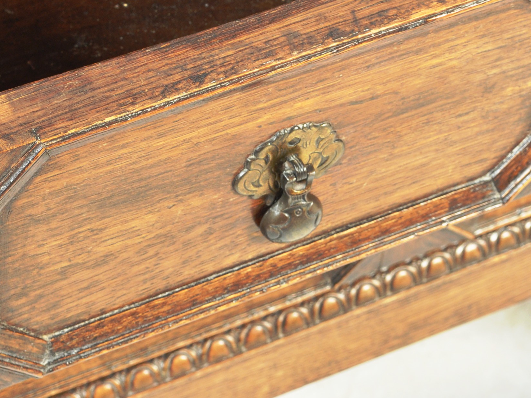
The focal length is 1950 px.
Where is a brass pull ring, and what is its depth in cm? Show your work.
Pixel: (290, 178)
Edge pixels: (267, 238), (311, 122)
Span in pixels = sqrt((311 - 267)^2 + (238 - 122)^2) = 124 px
Real span ≈ 6.1 cm
Depth = focal length * real span / span in pixels = 1950 * 6.1 / 124 = 95.9 cm
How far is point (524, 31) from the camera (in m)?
0.963
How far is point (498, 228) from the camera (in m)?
1.299
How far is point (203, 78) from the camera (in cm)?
88.6
